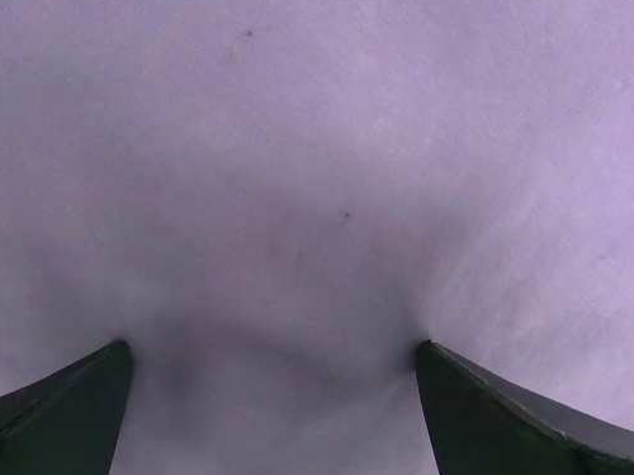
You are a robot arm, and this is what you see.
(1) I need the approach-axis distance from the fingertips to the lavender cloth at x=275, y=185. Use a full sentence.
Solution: The axial distance from the jaws to the lavender cloth at x=275, y=185 is 2.4 cm.
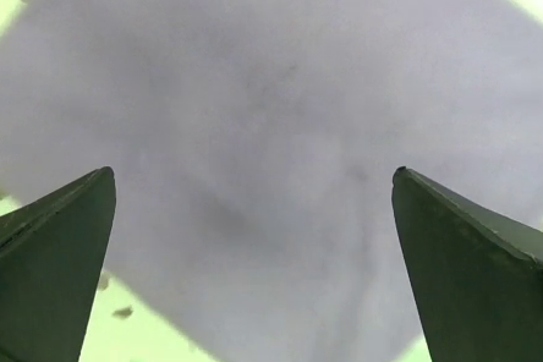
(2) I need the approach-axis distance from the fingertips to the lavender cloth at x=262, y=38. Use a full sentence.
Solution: The axial distance from the jaws to the lavender cloth at x=262, y=38 is 9.8 cm.
